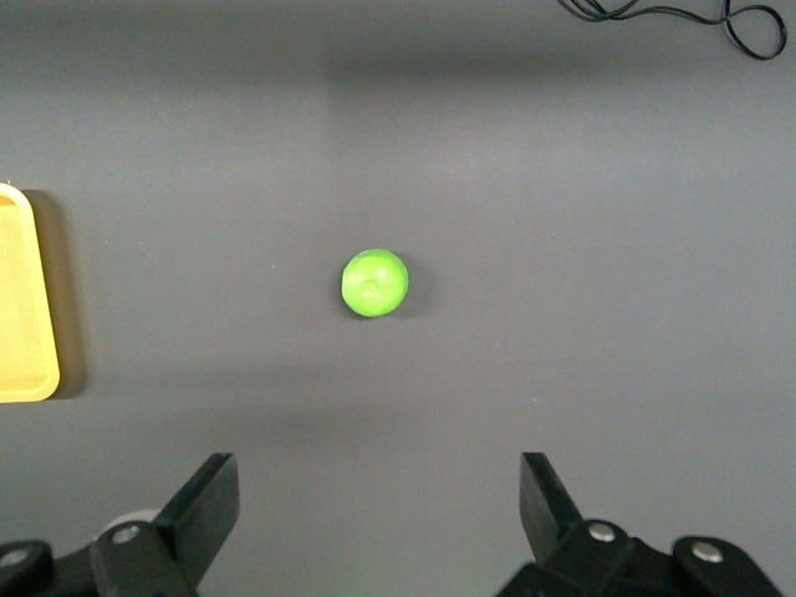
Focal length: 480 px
The apple has a width of 7 cm.
